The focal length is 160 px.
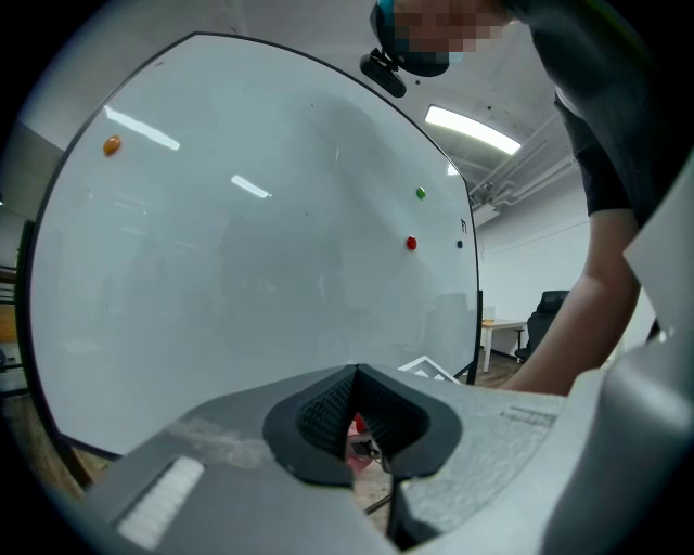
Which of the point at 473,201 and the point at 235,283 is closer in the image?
the point at 235,283

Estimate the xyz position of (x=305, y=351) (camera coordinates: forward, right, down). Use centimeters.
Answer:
(21.5, -6.1, 9.8)

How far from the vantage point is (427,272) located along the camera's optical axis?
1.266 feet

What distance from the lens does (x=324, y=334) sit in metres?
0.232

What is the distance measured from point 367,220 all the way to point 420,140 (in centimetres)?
47.0

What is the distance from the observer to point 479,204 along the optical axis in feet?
7.669

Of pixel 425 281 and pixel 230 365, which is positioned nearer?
pixel 230 365

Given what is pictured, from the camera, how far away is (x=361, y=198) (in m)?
0.283

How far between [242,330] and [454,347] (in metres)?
0.590

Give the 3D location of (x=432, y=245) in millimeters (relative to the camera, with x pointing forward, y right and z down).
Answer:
(407, 222, -96)

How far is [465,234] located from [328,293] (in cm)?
64.5

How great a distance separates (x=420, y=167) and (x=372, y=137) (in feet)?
0.621

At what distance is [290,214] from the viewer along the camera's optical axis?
0.213 metres

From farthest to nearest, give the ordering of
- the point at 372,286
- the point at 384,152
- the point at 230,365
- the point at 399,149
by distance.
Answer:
the point at 399,149 > the point at 384,152 > the point at 372,286 > the point at 230,365

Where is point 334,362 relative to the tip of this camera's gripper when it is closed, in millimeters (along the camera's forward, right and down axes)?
(128, -30, 72)

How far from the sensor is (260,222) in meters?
0.192

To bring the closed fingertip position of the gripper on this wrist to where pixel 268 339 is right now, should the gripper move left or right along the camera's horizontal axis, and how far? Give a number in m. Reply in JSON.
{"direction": "left", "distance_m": 0.110}

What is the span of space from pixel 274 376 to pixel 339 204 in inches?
10.87

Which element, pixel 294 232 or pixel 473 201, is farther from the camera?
pixel 473 201

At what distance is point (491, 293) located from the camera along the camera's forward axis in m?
2.759

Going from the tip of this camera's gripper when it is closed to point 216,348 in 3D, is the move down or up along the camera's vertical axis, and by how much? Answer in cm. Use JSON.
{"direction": "down", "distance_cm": 2.6}

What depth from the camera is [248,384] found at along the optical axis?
6.71 inches

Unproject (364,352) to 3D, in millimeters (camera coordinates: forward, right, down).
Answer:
(269, 27, 123)

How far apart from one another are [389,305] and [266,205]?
0.263 m

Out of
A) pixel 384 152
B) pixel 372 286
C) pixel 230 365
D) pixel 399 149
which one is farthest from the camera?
pixel 399 149

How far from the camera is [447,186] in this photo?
516mm

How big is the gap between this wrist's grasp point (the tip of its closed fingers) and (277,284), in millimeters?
144
